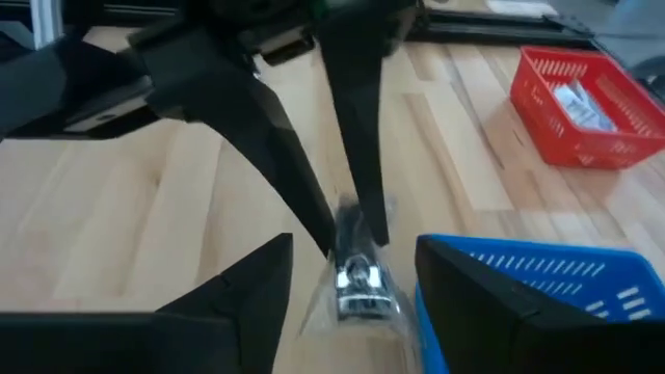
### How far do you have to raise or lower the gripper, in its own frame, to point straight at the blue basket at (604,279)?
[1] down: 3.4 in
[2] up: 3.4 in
[1]

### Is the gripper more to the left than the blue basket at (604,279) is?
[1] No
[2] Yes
[2]

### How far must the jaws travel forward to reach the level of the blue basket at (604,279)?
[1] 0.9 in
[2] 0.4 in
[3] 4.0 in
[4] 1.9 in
[3]

